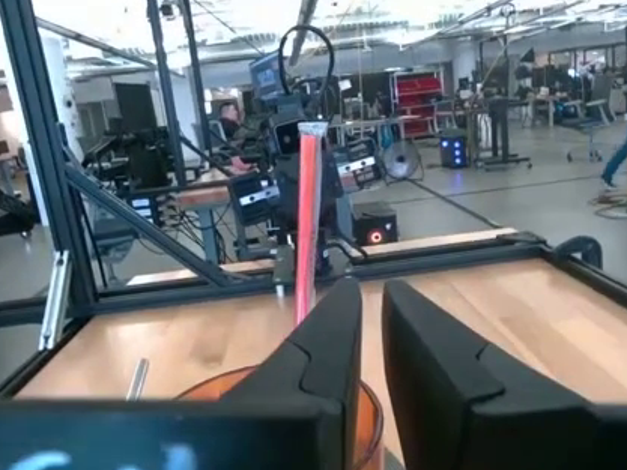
### Give the 3D distance separating the spot at <75, 59> and the spot at <169, 368>.
(1) 4.72 m (2) 7.86 m
1

### Give the 3D distance separating the spot at <548, 253> and the spot at <474, 50>.
(1) 4.66 m (2) 8.56 m (3) 15.71 m
1

### Give the 3D distance separating the spot at <611, 27> and the spot at <469, 65>.
(1) 2.77 m (2) 10.34 m (3) 1.44 m (4) 5.35 m
3

### So how far away from us is the spot at <611, 27> in this picture?
(1) 4.68 m (2) 2.80 m (3) 1.68 m (4) 7.81 m
1

### Estimate the distance between the camera and the spot at <469, 65>.
(1) 4.83 m (2) 3.29 m (3) 1.53 m (4) 2.24 m
1

### Please compare the spot at <75, 59> and the spot at <548, 253> and say which is nearer to the camera.
(1) the spot at <75, 59> (2) the spot at <548, 253>
2

